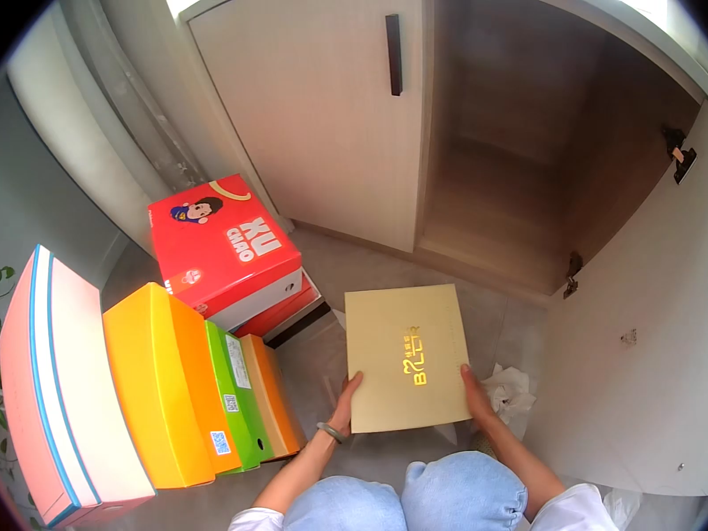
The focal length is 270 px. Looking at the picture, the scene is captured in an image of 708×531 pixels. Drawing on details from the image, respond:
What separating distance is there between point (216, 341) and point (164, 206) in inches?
12.54

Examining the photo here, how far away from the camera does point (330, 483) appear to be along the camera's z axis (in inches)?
8.92

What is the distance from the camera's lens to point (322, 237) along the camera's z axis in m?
0.818

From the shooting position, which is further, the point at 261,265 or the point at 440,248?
the point at 440,248

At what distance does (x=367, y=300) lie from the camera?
1.866ft

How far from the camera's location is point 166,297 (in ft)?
0.852

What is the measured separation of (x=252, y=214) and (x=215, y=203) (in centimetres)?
9.3

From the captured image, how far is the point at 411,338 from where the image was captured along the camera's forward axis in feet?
1.710

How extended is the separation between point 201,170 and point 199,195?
0.241m

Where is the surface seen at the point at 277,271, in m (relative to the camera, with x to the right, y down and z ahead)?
(-0.122, 0.009, 0.425)

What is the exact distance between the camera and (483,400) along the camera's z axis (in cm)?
42.4

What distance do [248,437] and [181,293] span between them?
0.763ft

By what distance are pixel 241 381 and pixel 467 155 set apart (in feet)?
2.365

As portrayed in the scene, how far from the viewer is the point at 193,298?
355mm

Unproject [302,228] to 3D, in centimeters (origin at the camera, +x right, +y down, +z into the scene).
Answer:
(-16.1, -11.6, 84.7)

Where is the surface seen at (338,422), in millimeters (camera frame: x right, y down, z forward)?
(-31, 287, 441)

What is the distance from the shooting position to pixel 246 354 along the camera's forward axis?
0.434m

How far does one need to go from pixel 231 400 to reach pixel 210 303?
14.7 centimetres

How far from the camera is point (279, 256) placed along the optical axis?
43.1 centimetres
